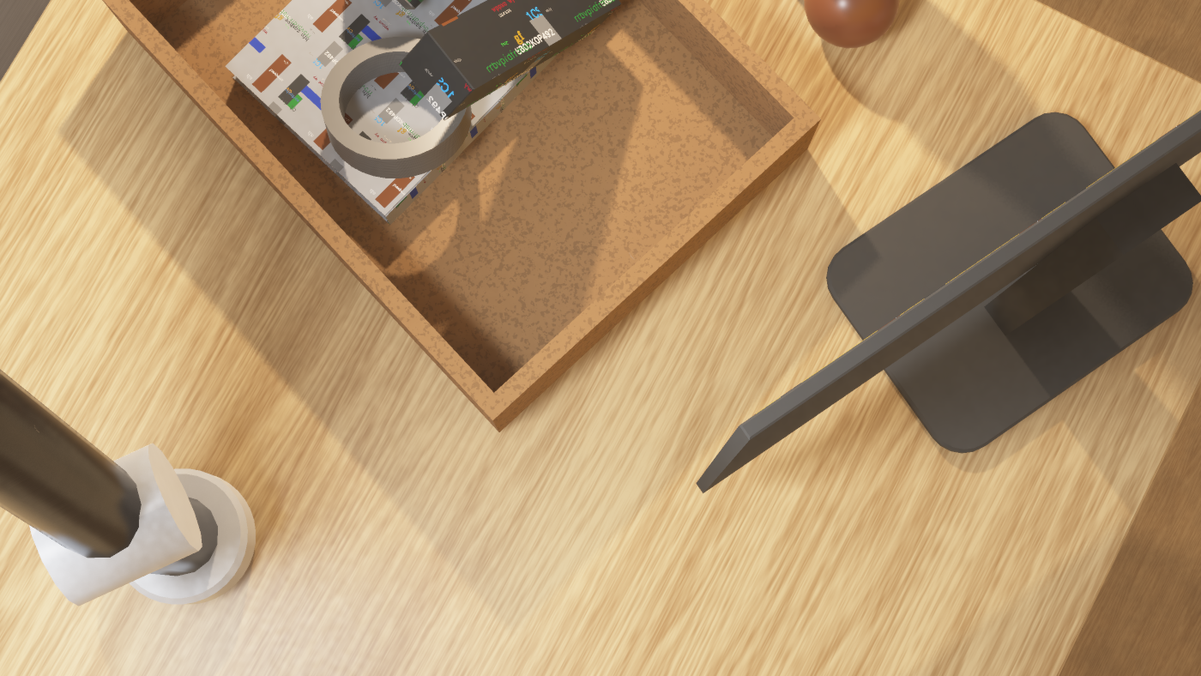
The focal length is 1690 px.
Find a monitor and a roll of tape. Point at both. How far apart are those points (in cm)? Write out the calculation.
Monitor: pixel (993, 339), depth: about 118.3 cm
Roll of tape: pixel (375, 153), depth: about 113.1 cm
Difference in the image plane: about 44.3 cm
Depth difference = 118.3 - 113.1 = 5.2 cm
Straight-line distance = sqrt(difference in the image plane^2 + depth difference^2) = sqrt(44.3^2 + 5.2^2) = 44.6 cm
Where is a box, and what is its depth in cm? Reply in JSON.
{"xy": [496, 46], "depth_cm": 108.3}
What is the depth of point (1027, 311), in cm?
111.2
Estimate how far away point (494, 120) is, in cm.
121.5
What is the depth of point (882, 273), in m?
1.191
